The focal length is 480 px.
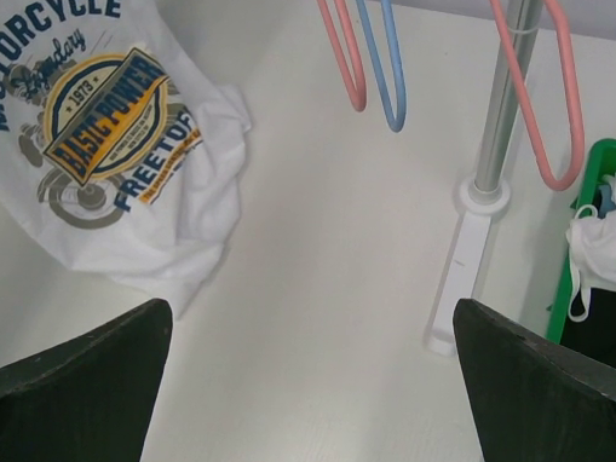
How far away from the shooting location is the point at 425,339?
1.603 feet

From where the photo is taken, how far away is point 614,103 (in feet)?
1.87

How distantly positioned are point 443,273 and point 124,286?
374 millimetres

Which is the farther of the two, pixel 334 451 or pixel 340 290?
pixel 340 290

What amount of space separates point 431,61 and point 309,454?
514 mm

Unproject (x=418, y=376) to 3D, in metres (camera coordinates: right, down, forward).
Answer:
(0.112, 0.148, 0.474)

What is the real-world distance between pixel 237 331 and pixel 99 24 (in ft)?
1.27

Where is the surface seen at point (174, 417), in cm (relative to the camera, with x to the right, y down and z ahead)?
(-14.0, 19.6, 49.6)

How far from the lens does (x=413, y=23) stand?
676 mm

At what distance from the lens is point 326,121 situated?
24.68 inches

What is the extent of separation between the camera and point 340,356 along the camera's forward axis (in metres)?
0.50

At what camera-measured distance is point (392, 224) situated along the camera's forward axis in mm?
550

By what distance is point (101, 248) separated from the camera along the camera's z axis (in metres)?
0.54

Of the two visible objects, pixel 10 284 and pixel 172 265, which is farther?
pixel 10 284

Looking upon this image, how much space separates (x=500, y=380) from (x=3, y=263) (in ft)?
2.18

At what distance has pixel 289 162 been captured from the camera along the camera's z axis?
60.8 cm

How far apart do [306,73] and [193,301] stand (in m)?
0.35

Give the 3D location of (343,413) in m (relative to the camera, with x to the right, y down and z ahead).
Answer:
(0.036, 0.183, 0.471)

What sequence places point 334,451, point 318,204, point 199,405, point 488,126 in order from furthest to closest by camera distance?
point 318,204
point 199,405
point 334,451
point 488,126

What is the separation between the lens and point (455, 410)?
17.93 inches

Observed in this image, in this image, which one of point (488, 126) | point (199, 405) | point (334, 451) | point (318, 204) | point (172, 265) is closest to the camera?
point (488, 126)

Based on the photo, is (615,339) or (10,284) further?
(10,284)

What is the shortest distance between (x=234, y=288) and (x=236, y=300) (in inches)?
0.59
